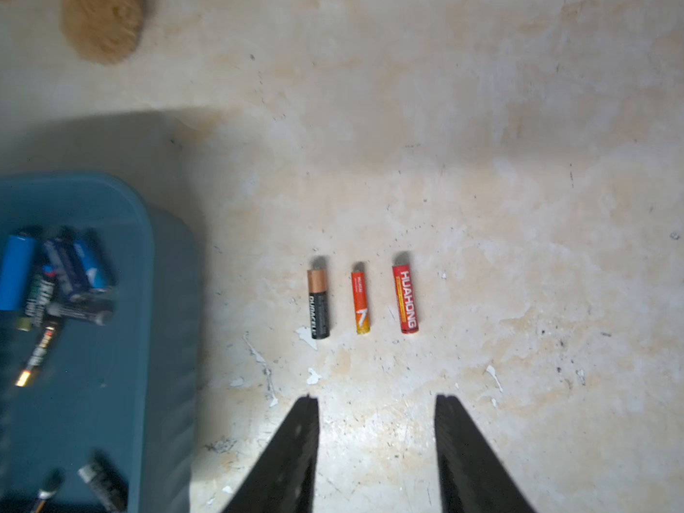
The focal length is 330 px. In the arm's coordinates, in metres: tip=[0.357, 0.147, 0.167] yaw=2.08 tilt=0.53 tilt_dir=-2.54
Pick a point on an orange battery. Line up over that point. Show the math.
Orange battery: pixel (360, 303)
Spot straight below the gripper: (377, 317)
Gap right in the picture ≈ -0.013 m
Gap up in the picture ≈ 0.012 m
Picture right, in the arm's axes = (cos(yaw), sin(yaw)) = (cos(2.08), sin(2.08)) = (-0.487, 0.873)
Picture up, in the arm's axes = (-sin(yaw), cos(yaw)) = (-0.873, -0.487)
Move = gap right × picture right + gap up × picture up = -0.013 × (-0.487, 0.873) + 0.012 × (-0.873, -0.487) = (-0.004, -0.017) m
Goal = tip + move = (0.357, 0.147) + (-0.004, -0.017) = (0.353, 0.130) m
Length of the move = √((-0.004)² + (-0.017)²) = 0.017 m
Lined up to begin with (within 0.02 m)? 0.017 < 0.02, so yes
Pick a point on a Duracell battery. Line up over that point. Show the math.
Duracell battery: pixel (318, 273)
Spot straight below the gripper: (377, 317)
Gap right in the picture ≈ -0.044 m
Gap up in the picture ≈ 0.032 m
Picture right, in the arm's axes = (cos(yaw), sin(yaw)) = (cos(2.08), sin(2.08)) = (-0.487, 0.873)
Picture up, in the arm's axes = (-sin(yaw), cos(yaw)) = (-0.873, -0.487)
Move = gap right × picture right + gap up × picture up = -0.044 × (-0.487, 0.873) + 0.032 × (-0.873, -0.487) = (-0.007, -0.054) m
Goal = tip + move = (0.357, 0.147) + (-0.007, -0.054) = (0.350, 0.093) m
Length of the move = √((-0.007)² + (-0.054)²) = 0.054 m
Lined up to begin with (within 0.02 m)? 0.054 ≥ 0.02, so no
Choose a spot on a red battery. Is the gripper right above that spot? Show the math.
Red battery: pixel (402, 271)
Spot straight below the gripper: (377, 317)
Gap right in the picture ≈ 0.018 m
Gap up in the picture ≈ 0.034 m
Picture right, in the arm's axes = (cos(yaw), sin(yaw)) = (cos(2.08), sin(2.08)) = (-0.487, 0.873)
Picture up, in the arm's axes = (-sin(yaw), cos(yaw)) = (-0.873, -0.487)
Move = gap right × picture right + gap up × picture up = 0.018 × (-0.487, 0.873) + 0.034 × (-0.873, -0.487) = (-0.038, -0.001) m
Goal = tip + move = (0.357, 0.147) + (-0.038, -0.001) = (0.319, 0.146) m
Length of the move = √((-0.038)² + (-0.001)²) = 0.038 m
Lined up (within 0.02 m)? 0.038 ≥ 0.02, so no
